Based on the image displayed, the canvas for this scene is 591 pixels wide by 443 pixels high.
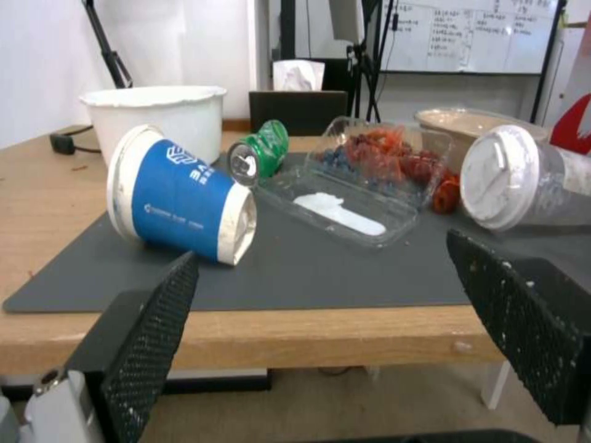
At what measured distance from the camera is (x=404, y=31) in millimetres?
2370

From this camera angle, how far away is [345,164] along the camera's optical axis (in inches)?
18.07

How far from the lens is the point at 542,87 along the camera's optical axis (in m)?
2.676

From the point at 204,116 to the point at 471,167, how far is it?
1.228 ft

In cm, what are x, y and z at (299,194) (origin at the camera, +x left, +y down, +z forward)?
(-0.8, -3.2, 41.8)

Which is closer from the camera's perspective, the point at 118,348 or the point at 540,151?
the point at 118,348

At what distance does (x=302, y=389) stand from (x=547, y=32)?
2955mm

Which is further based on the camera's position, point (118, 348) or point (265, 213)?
point (265, 213)

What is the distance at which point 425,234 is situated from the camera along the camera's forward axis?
13.12 inches

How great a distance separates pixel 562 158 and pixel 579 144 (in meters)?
0.281

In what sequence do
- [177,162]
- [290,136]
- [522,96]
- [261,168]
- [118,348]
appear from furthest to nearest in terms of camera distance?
[522,96] → [290,136] → [261,168] → [177,162] → [118,348]

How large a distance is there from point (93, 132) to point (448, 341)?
0.792 m

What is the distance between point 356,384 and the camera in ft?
3.777

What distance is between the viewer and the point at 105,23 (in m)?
0.725

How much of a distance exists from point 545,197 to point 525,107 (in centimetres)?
332.4

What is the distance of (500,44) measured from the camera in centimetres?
245.6

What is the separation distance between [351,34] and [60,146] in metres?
1.134

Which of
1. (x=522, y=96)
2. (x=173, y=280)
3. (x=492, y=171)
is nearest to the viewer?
(x=173, y=280)

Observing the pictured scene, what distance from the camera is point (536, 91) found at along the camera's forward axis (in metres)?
2.796

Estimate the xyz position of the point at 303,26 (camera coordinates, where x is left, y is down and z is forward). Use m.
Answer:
(-0.076, -1.224, 2.453)

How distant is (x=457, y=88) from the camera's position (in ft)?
8.965

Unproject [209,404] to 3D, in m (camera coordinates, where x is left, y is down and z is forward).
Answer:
(0.311, 0.494, 1.093)

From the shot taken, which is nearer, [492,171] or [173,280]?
[173,280]
